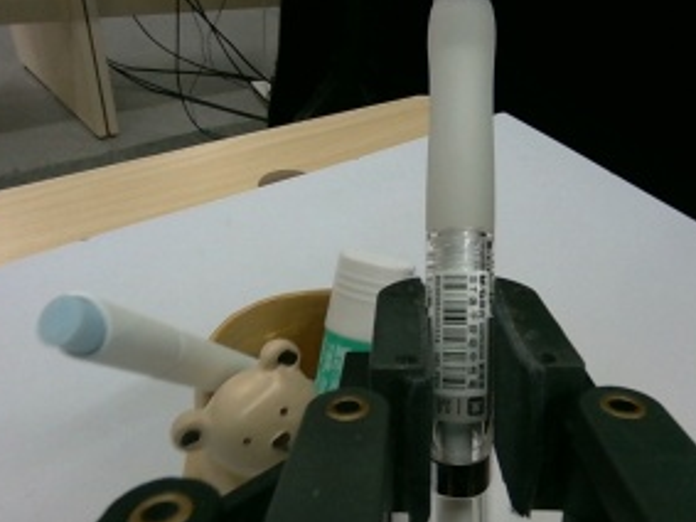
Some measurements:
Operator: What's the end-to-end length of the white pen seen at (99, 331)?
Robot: ~4.3 cm
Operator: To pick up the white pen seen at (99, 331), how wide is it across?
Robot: ~1.2 cm
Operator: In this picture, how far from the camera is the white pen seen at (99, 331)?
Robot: ~10.6 cm
